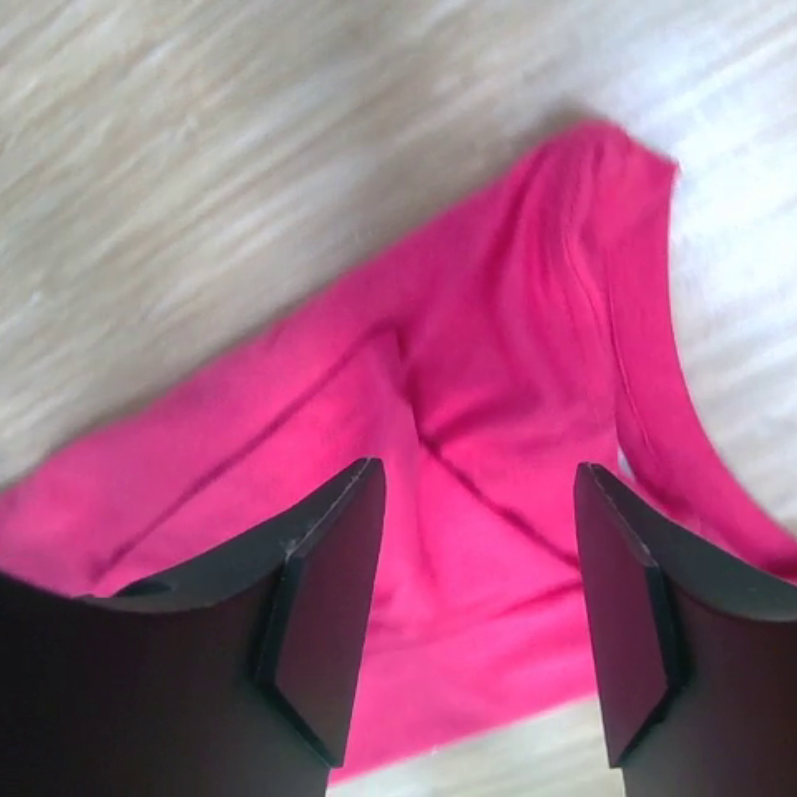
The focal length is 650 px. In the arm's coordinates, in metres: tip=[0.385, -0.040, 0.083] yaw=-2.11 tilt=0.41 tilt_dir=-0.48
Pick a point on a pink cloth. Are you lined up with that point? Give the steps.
Pink cloth: pixel (497, 352)
Where the gripper would land: (483, 371)
Error right in the image ≈ 0.004 m
Error up in the image ≈ 0.006 m
Image right, in the arm's axes = (cos(yaw), sin(yaw)) = (cos(-2.11), sin(-2.11)) = (-0.513, -0.858)
Image up, in the arm's axes = (-sin(yaw), cos(yaw)) = (0.858, -0.513)
Move = error right × image right + error up × image up = 0.004 × (-0.513, -0.858) + 0.006 × (0.858, -0.513) = (0.003, -0.007) m
Goal = tip + move = (0.385, -0.040) + (0.003, -0.007) = (0.388, -0.047) m
Length of the move = √(0.003² + (-0.007)²) = 0.008 m
Lined up (within 0.02 m)? 0.008 < 0.02, so yes
